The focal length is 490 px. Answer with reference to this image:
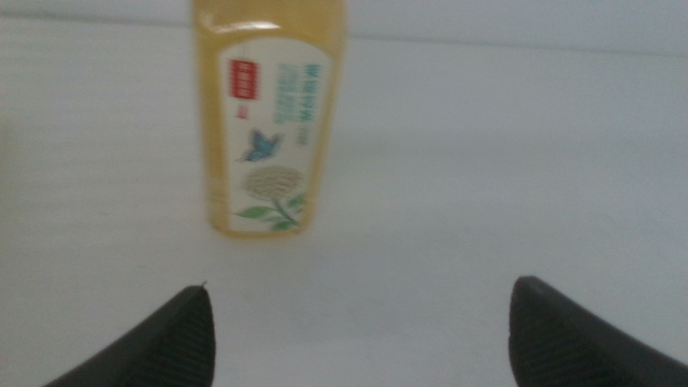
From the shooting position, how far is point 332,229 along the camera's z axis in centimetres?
29.3

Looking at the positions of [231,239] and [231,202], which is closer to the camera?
[231,202]

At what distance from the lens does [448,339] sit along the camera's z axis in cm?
25.9

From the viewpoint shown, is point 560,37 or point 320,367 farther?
point 560,37

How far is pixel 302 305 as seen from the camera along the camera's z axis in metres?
0.26

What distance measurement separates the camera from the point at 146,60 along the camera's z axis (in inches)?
14.26

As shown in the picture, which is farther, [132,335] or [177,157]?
[177,157]

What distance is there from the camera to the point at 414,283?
10.93 inches

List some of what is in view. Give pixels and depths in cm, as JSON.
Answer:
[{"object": "bottle", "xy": [269, 118], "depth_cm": 20.1}]

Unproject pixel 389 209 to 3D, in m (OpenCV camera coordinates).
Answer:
(0.026, 0.008, 0.312)

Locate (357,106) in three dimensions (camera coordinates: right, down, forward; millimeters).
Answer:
(6, -69, 375)

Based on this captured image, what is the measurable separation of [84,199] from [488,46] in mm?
372

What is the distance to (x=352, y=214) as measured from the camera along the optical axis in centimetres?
30.3

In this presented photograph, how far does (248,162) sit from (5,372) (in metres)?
0.14

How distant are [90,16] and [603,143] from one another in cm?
42.5

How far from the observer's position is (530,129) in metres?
0.40

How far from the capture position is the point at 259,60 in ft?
0.59

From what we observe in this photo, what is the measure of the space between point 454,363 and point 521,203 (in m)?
0.14
